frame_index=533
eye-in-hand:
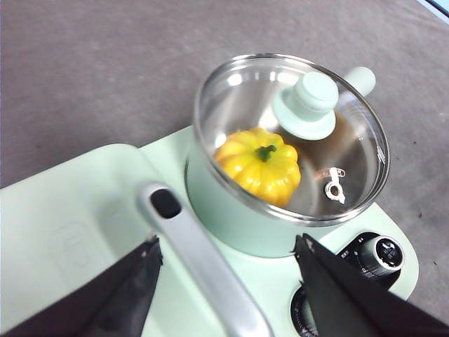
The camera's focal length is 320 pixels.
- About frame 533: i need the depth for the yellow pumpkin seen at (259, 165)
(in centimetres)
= 26.8
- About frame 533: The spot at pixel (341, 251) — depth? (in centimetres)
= 30.2
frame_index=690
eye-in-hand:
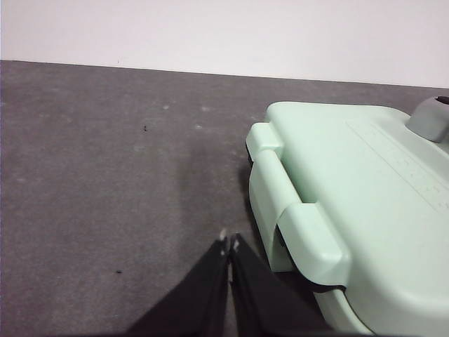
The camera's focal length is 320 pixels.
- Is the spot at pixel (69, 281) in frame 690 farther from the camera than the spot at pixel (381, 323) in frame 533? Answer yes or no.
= Yes.
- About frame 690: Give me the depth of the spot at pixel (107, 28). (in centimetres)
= 62.6
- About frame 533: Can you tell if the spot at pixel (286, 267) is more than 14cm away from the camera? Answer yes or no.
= Yes.
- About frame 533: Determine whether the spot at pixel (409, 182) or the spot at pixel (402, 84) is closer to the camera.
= spot at pixel (409, 182)
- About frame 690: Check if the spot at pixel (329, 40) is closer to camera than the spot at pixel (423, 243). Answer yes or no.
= No.
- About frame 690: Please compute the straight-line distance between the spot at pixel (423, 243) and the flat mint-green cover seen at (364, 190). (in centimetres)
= 5.0
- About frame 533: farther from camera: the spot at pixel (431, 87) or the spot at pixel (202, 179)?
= spot at pixel (431, 87)
